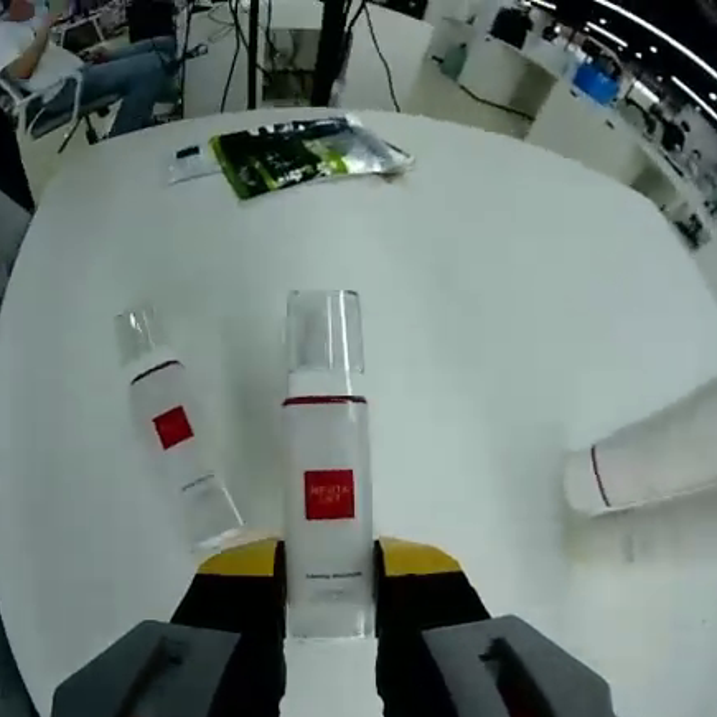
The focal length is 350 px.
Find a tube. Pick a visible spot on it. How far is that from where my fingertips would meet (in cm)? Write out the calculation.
Where the fingertips would meet: pixel (358, 531), depth ≈ 12.8 cm
Tube: pixel (323, 411), depth ≈ 10.9 cm
Forward = object depth - fingertip depth = 10.9 - 12.8 = -1.9 cm
Right of the fingertips ≈ -1.3 cm
Down from the fingertips ≈ -4.8 cm
Straight-line distance = √(forward² + right² + down²) = √((-1.9)² + (-1.3)² + (-4.8)²) = 5.3 cm
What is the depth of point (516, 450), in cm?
18.3
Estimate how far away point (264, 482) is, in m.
0.16
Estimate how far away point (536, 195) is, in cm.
30.0
